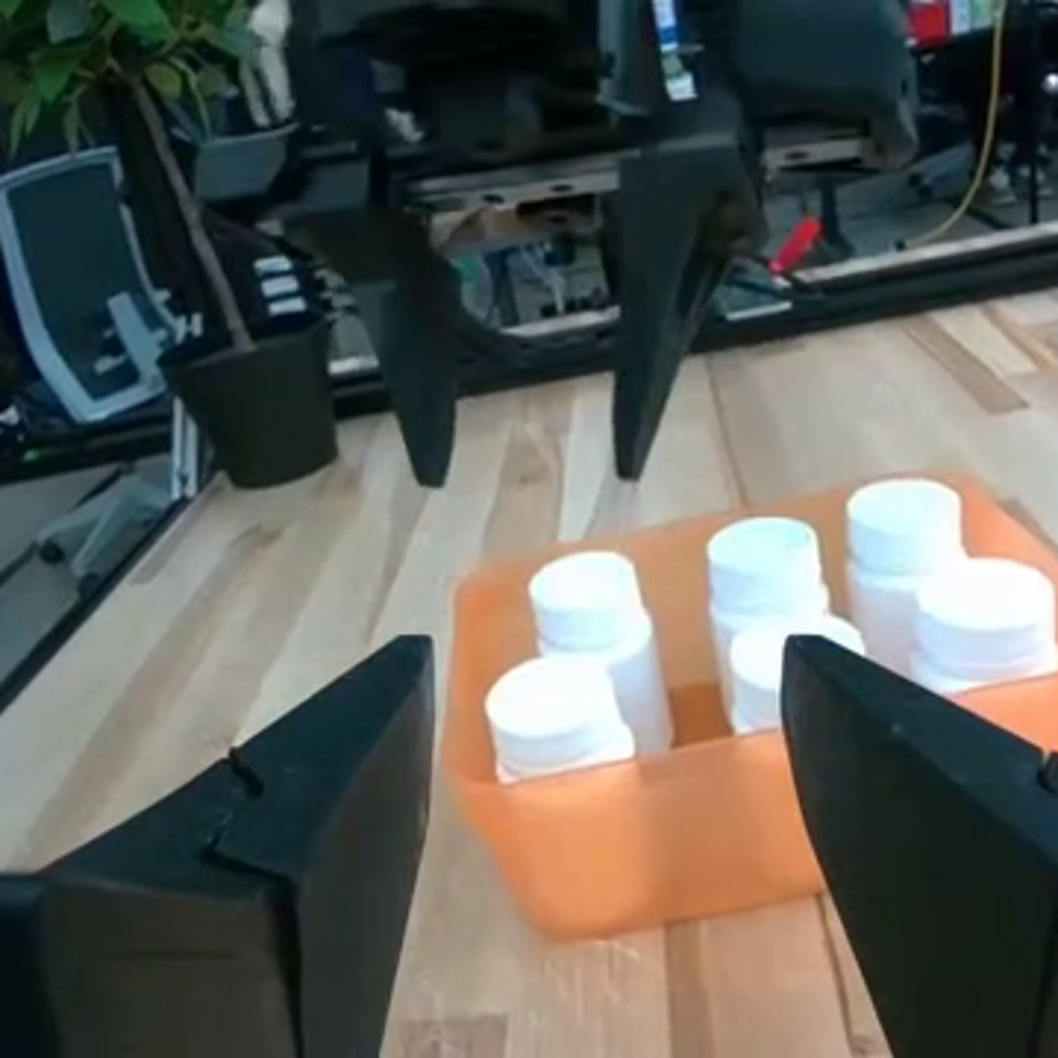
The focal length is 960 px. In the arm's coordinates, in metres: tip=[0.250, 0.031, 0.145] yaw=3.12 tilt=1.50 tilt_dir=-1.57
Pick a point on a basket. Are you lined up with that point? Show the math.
Basket: pixel (618, 853)
Spot straight below the gripper: below the image
Gap right in the image ≈ -0.022 m
Gap up in the image ≈ 0.105 m
Image right, in the arm's axes = (cos(yaw), sin(yaw)) = (cos(3.12), sin(3.12)) = (-1.000, 0.022)
Image up, in the arm's axes = (-sin(yaw), cos(yaw)) = (-0.022, -1.000)
Move = gap right · image right + gap up · image up = -0.022 · (-1.000, 0.022) + 0.105 · (-0.022, -1.000) = (0.020, -0.105) m
Goal = tip + move = (0.250, 0.031) + (0.020, -0.105) = (0.270, -0.074) m
Length of the move = √(0.020² + (-0.105)²) = 0.107 m
Lined up (within 0.02 m)? 0.107 ≥ 0.02, so no
